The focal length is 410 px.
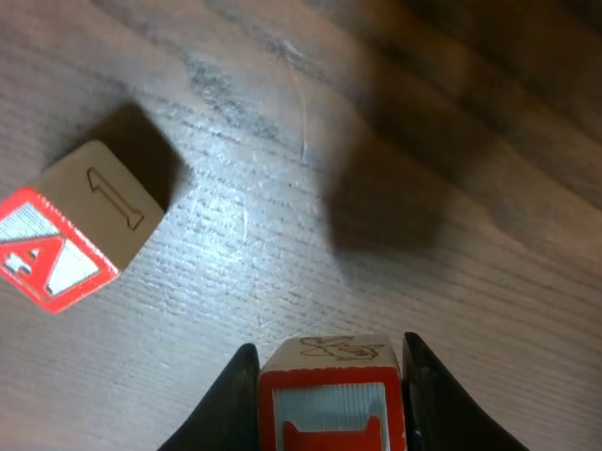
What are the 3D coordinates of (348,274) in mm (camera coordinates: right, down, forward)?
(16, 16, 133)

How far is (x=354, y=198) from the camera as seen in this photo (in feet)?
0.388

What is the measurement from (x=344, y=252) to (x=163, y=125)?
0.064 metres

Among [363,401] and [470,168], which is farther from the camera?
[470,168]

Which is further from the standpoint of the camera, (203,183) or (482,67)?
(203,183)

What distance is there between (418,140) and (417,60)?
2.1 centimetres

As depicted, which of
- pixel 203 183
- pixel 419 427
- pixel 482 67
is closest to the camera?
pixel 419 427

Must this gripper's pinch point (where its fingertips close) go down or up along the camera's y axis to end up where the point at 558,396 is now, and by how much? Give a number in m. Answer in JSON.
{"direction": "down", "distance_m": 0.033}

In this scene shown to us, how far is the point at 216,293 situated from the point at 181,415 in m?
0.077

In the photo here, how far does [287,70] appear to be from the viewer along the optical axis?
10.1 cm

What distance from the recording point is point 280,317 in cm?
14.6

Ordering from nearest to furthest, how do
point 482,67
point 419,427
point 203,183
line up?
1. point 419,427
2. point 482,67
3. point 203,183

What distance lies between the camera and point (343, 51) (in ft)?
0.320

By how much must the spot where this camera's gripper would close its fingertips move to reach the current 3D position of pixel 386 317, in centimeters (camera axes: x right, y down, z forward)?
(2.6, -0.2, 4.7)

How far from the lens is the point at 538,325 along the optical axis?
5.39 inches

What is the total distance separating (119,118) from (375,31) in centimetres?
7.1

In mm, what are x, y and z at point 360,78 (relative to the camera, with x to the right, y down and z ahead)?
(15, -37, 100)

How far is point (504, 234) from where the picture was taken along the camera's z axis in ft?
0.392

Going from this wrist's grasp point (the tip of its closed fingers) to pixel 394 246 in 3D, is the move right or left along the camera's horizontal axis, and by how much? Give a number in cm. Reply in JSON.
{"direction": "right", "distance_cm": 2.5}

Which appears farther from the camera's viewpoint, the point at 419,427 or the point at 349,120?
the point at 349,120

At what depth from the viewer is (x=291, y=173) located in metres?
0.116

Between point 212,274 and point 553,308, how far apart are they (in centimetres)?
11.5

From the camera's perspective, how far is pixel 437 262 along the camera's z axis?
0.417 feet

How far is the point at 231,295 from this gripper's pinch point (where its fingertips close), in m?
0.056

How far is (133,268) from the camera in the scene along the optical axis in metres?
0.141

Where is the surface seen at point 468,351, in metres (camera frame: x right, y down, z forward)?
(0.062, 0.046, 0.147)

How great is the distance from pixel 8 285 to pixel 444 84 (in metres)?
0.160
